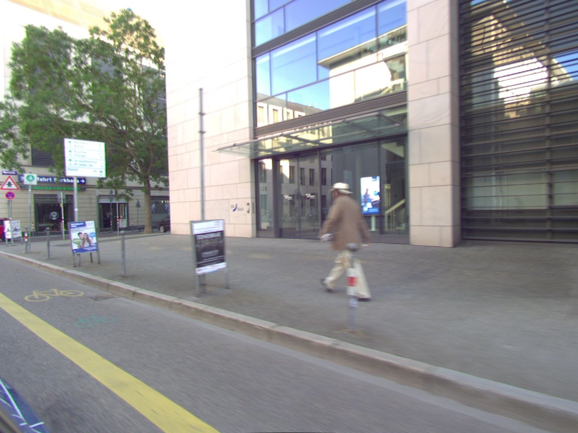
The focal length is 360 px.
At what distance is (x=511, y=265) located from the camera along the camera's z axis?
24.3 feet

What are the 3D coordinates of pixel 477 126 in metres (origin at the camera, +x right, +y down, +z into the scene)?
(5.39, -2.52, 10.25)

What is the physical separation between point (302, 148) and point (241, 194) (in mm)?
3750

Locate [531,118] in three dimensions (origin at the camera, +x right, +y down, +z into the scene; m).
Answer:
(6.44, -2.53, 9.49)

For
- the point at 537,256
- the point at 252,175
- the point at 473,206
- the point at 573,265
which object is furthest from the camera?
the point at 252,175

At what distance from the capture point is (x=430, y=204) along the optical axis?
1034 cm

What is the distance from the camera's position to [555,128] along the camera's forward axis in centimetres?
913

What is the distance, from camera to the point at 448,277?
6.58m

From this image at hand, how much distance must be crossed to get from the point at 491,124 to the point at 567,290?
20.2ft

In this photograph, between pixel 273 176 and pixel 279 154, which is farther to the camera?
pixel 273 176

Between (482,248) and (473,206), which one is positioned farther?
(473,206)

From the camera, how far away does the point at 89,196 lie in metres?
33.1

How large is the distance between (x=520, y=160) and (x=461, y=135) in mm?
1659

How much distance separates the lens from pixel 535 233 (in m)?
9.49

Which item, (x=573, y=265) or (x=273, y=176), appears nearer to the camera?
(x=573, y=265)

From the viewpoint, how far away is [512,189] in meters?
10.1

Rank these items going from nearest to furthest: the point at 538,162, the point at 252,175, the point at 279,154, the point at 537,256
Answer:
the point at 537,256 → the point at 538,162 → the point at 279,154 → the point at 252,175

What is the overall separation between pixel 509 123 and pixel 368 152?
22019 millimetres

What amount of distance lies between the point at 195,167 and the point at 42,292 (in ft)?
36.4

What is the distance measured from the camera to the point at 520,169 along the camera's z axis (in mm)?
9714

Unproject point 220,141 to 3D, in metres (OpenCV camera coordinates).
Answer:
(-3.20, -3.40, 16.80)

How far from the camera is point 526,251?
9028 mm

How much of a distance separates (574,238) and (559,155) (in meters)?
2.07
